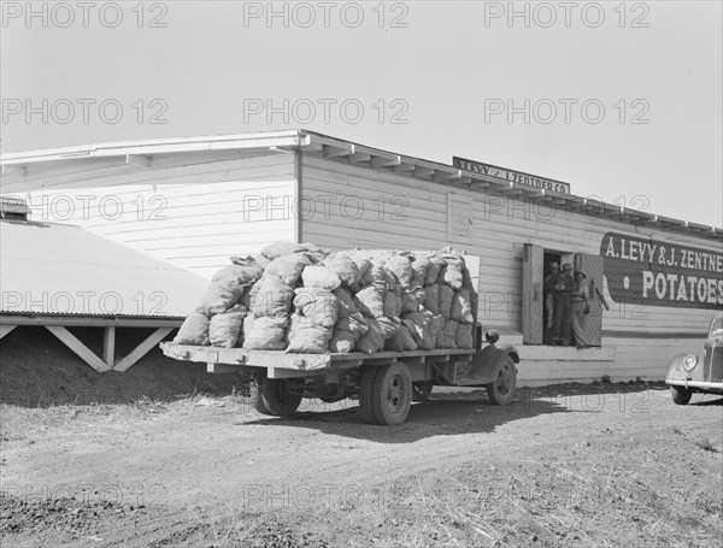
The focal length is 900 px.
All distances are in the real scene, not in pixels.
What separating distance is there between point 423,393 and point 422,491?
7.39 m

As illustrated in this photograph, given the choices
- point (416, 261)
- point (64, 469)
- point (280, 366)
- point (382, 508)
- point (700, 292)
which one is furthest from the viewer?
point (700, 292)

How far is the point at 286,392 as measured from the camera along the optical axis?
1295 centimetres

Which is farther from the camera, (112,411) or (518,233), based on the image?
(518,233)

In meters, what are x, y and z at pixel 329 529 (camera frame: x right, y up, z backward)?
(-0.26, -2.05, -7.17)

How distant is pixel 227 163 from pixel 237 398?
459 centimetres

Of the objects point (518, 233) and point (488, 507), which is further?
point (518, 233)

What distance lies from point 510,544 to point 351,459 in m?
2.56

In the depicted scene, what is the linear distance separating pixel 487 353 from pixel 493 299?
4.79 m

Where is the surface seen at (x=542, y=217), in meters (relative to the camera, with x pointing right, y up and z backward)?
(4.34, 1.35, -21.42)

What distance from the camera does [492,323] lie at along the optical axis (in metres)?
19.8

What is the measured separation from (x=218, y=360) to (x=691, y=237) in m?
20.4

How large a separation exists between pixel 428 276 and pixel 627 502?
4896 mm

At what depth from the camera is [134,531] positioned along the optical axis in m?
6.87

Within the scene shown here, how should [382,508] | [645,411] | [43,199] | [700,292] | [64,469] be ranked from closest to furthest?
[382,508], [64,469], [645,411], [43,199], [700,292]

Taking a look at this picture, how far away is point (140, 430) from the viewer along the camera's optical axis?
11633 mm

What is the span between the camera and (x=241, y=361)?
36.4 feet

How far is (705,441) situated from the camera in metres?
13.1

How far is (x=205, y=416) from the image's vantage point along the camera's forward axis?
12938 mm

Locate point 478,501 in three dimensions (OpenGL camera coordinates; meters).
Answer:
(1.08, -2.09, -8.23)

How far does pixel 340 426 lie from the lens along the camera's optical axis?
11.9 meters

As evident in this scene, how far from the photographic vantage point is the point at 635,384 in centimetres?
2345

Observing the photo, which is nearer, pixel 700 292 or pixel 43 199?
pixel 43 199
